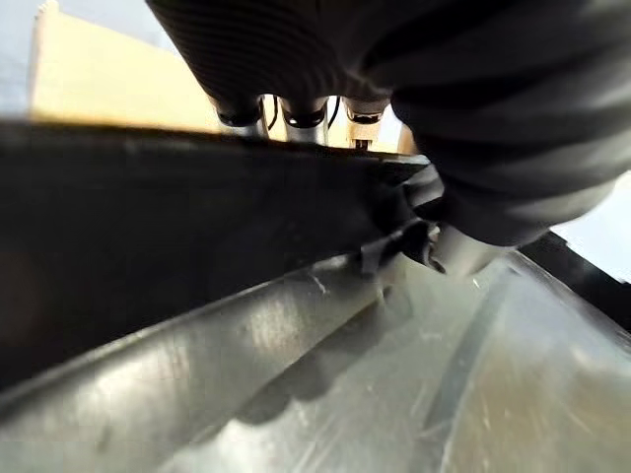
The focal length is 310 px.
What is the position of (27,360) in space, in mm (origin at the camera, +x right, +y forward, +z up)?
(-60, 62, -21)

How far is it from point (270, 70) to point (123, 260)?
5.5 centimetres

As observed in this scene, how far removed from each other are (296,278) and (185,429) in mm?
59

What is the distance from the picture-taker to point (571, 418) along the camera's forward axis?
0.129 m

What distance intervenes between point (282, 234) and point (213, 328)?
0.113ft

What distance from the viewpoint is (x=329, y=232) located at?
114mm

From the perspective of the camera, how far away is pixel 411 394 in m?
0.104

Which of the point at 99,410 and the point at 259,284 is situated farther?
the point at 259,284

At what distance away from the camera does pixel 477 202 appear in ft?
0.241

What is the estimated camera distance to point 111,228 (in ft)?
0.195

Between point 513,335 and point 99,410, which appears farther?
point 513,335

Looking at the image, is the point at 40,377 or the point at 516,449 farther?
the point at 516,449

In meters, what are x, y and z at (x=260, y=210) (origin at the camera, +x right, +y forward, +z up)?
(-0.017, 0.084, 0.012)

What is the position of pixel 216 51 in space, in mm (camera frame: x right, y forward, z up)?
(-24, 71, 47)

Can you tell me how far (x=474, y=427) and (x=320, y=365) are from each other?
0.191 feet

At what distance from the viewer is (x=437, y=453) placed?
9.2cm

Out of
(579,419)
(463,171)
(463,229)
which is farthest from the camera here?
(579,419)

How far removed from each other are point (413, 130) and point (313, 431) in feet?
0.256

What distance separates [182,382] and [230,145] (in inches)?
2.29

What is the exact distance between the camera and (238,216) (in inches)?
3.13

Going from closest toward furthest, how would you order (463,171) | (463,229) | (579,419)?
(463,171), (463,229), (579,419)

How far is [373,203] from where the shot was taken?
0.121m

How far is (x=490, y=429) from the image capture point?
0.108 meters
